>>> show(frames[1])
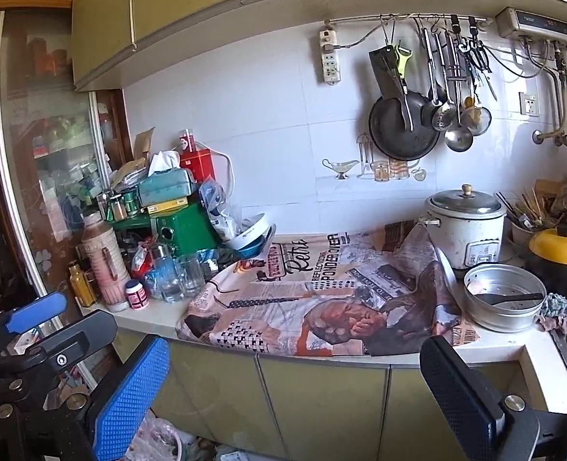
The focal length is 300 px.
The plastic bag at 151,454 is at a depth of eighty-eight centimetres.
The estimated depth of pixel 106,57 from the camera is eighty centimetres.
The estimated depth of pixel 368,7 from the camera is seventy centimetres.
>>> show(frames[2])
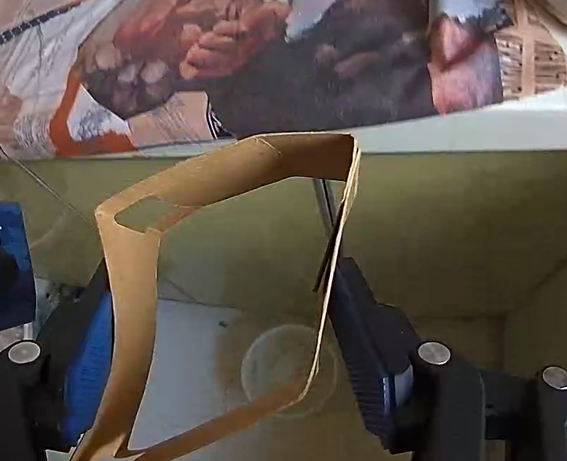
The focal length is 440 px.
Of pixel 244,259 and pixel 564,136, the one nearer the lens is pixel 564,136.
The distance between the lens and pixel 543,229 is forty-two centimetres.
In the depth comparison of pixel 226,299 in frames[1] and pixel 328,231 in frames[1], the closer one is pixel 226,299 in frames[1].
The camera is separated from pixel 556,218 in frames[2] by forty centimetres.
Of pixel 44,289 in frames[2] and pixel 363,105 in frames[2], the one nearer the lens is pixel 363,105 in frames[2].
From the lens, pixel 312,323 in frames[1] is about sixty-seven centimetres away.
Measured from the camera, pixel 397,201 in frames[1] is ninety-eight centimetres away.
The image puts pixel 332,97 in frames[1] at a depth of ninety-three centimetres.
